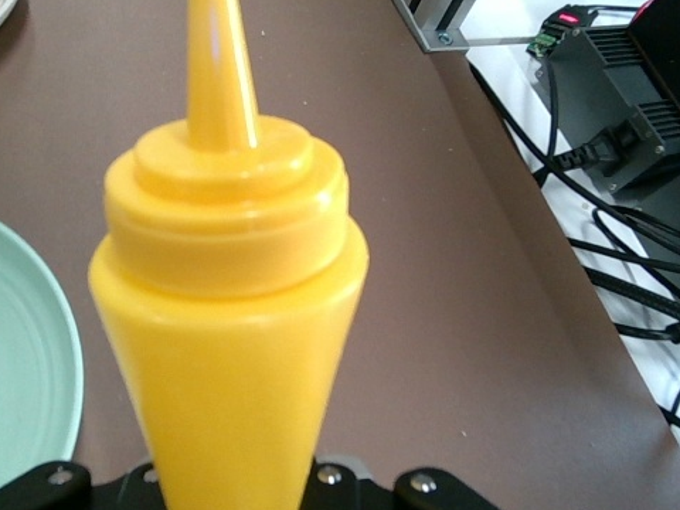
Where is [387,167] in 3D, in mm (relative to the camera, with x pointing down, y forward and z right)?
(-58, 369, 31)

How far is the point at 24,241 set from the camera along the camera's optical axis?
244 mm

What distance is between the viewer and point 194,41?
0.220ft

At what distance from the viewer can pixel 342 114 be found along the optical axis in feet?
1.24

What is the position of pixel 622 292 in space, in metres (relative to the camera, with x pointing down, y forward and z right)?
(0.024, 0.373, 0.185)

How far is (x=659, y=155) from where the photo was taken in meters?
0.39

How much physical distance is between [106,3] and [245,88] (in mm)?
359

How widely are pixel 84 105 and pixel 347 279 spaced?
0.992 ft

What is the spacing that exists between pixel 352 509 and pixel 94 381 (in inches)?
7.48

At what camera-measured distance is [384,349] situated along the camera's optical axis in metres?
0.31

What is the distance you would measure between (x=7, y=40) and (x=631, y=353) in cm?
44.1

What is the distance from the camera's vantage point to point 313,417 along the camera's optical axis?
0.09 m

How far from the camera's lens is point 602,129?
0.42m

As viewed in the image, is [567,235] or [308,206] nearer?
[308,206]

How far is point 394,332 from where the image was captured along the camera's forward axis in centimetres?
31.5

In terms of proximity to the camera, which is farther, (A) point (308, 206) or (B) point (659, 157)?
(B) point (659, 157)

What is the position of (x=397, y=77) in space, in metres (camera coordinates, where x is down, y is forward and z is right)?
(-0.134, 0.412, 0.043)

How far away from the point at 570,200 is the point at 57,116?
1.153ft

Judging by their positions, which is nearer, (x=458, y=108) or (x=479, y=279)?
(x=479, y=279)

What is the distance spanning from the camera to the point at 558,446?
315 millimetres

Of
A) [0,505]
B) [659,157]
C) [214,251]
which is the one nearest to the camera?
[214,251]

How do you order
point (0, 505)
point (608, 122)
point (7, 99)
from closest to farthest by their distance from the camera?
point (0, 505)
point (7, 99)
point (608, 122)

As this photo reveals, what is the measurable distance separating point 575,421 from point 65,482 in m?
0.29
